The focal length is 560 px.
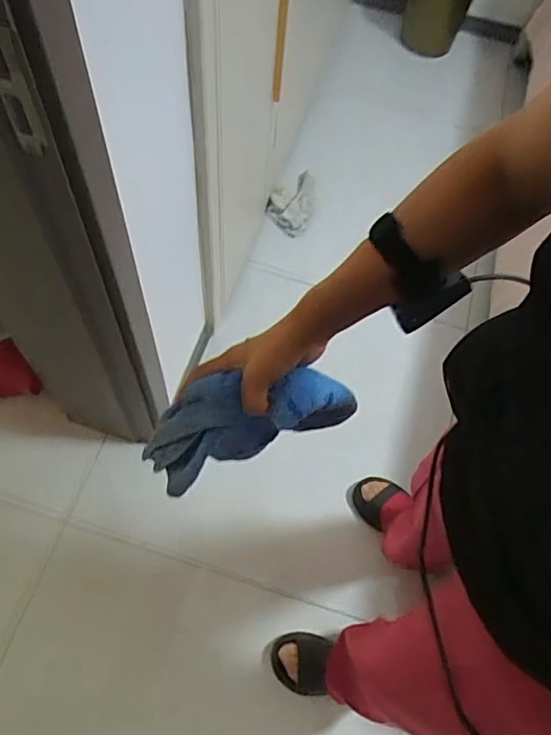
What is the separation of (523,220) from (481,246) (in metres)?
0.032

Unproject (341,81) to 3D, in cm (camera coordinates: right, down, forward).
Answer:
(16.8, -72.3, 142.0)

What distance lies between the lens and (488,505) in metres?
0.360

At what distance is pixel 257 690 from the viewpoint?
3.118 feet

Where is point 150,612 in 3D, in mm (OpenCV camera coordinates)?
(-231, 453, 1038)

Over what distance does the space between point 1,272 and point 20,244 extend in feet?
0.260

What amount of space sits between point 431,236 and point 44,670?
0.985 meters

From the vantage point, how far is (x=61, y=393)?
3.362 ft

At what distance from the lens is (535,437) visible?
13.66 inches

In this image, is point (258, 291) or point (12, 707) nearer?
point (12, 707)

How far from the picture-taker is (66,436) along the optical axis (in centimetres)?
107.5

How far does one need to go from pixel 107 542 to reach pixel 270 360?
74.4 cm

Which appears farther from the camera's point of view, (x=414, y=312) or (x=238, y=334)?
(x=238, y=334)

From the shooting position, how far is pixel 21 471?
1.040 m

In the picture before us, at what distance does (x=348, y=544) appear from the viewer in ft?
3.469

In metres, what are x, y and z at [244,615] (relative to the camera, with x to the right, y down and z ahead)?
(-0.055, 0.449, 1.015)

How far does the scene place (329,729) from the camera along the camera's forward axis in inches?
35.93

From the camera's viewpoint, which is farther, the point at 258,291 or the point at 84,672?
the point at 258,291

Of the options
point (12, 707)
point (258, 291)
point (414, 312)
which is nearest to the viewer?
point (414, 312)

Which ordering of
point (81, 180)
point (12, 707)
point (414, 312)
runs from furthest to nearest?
point (12, 707) → point (81, 180) → point (414, 312)

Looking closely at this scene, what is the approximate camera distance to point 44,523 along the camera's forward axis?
1.026 m

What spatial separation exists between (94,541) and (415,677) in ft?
2.184

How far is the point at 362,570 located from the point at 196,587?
12.20 inches
